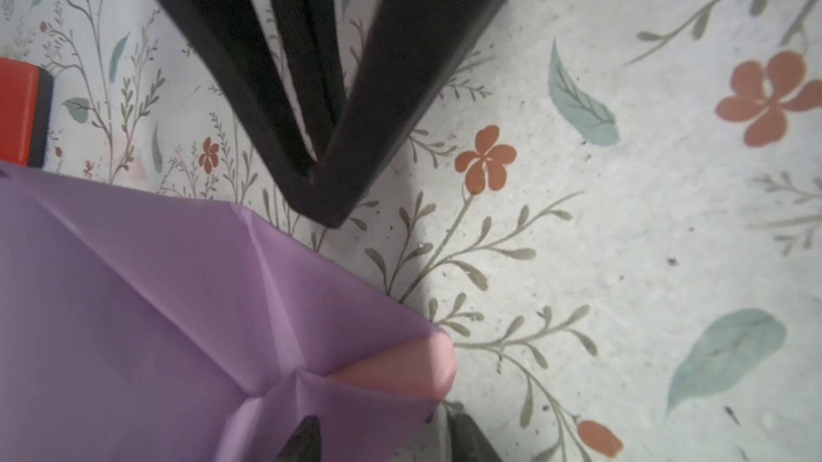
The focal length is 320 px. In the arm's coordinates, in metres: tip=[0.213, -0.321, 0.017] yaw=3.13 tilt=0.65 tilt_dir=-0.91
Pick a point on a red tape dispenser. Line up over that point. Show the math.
Red tape dispenser: pixel (19, 146)
Where the gripper would land: (397, 424)
Error right in the image ≈ -0.249 m
Error up in the image ≈ 0.118 m
Image right, in the arm's axes = (cos(yaw), sin(yaw)) = (cos(3.13), sin(3.13)) = (-1.000, 0.012)
Image up, in the arm's axes = (-sin(yaw), cos(yaw)) = (-0.012, -1.000)
Move = error right · image right + error up · image up = -0.249 · (-1.000, 0.012) + 0.118 · (-0.012, -1.000) = (0.248, -0.121) m
Target = tip + move = (0.213, -0.321) + (0.248, -0.121) = (0.461, -0.442) m
Length of the move = √(0.248² + (-0.121)²) = 0.276 m
Lined up to begin with (within 0.02 m)? 0.276 ≥ 0.02, so no
